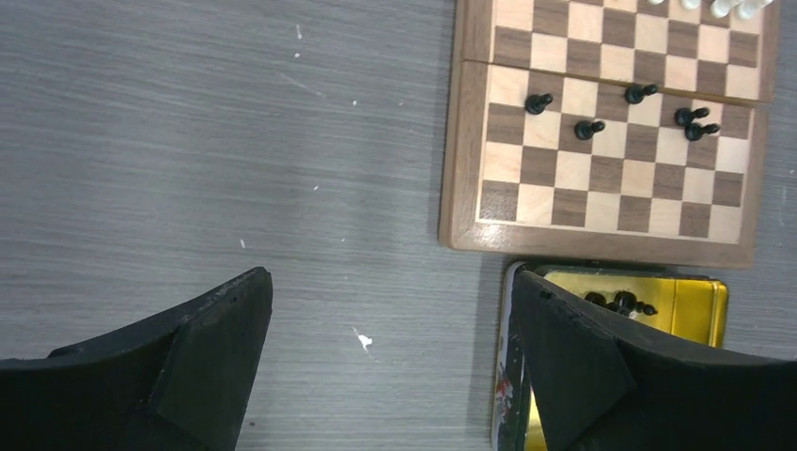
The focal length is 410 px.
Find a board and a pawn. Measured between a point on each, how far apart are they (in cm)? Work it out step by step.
Board: pixel (634, 194), depth ≈ 33.8 cm
Pawn: pixel (587, 127), depth ≈ 31.9 cm
Difference across the image ≈ 7.1 cm
Depth difference = 33.8 − 31.9 = 1.9 cm
Distance = √(difference across the image² + depth difference²) = √(7.1² + 1.9²) = 7.3 cm
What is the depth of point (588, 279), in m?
0.33
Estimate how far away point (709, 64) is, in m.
0.34
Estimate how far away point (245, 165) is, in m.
0.30
